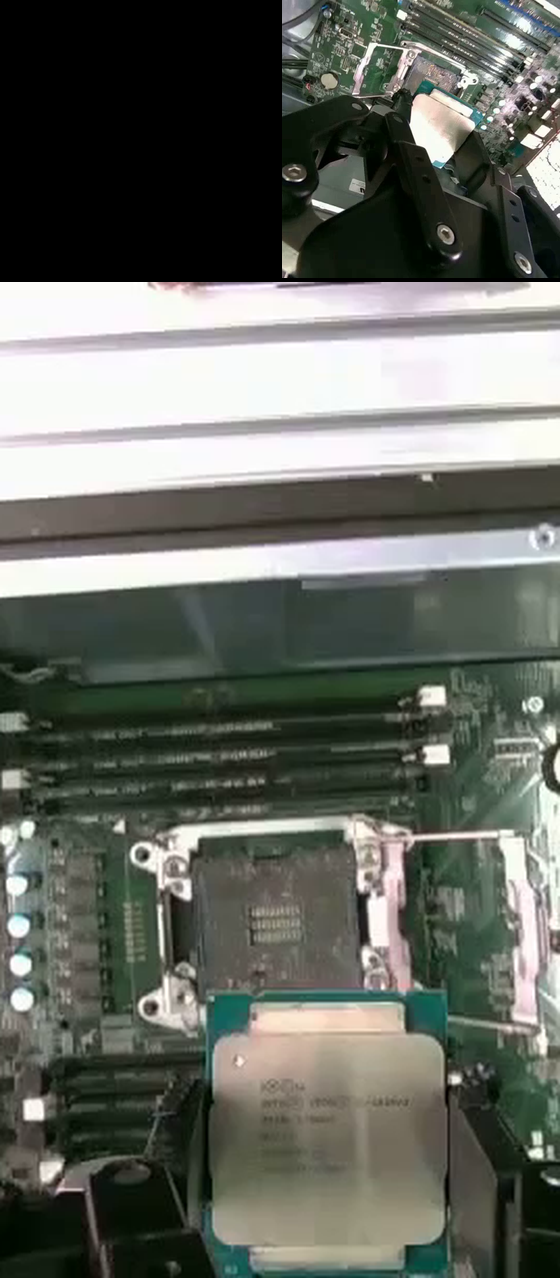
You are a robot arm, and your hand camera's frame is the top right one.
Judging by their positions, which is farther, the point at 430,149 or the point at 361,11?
the point at 361,11

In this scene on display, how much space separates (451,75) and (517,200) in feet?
0.773

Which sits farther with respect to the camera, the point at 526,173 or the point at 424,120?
the point at 526,173

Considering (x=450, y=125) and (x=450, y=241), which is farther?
(x=450, y=125)

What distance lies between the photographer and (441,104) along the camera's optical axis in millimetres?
140

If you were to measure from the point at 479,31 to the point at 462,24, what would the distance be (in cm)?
2.2

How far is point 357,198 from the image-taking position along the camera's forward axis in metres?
0.255

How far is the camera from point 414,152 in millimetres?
91

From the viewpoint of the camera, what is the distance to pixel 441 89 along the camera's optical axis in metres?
0.140

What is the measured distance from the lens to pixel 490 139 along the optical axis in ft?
1.193

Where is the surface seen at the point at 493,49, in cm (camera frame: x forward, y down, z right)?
(28.5, -11.2, 9.0)

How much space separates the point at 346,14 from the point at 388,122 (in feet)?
0.742

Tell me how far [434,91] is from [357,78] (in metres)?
0.205

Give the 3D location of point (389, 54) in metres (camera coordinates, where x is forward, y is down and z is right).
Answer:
(0.293, -0.109, -0.040)

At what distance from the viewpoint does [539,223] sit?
10.1 centimetres

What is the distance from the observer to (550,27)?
271mm

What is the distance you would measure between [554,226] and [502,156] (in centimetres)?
27.9

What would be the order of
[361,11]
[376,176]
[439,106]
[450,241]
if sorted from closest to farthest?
[450,241], [376,176], [439,106], [361,11]

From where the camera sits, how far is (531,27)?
0.271 m

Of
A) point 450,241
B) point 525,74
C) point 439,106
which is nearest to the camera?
point 450,241

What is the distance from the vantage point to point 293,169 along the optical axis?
0.212ft

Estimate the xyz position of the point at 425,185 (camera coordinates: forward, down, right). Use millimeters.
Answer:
(78, 16, 2)
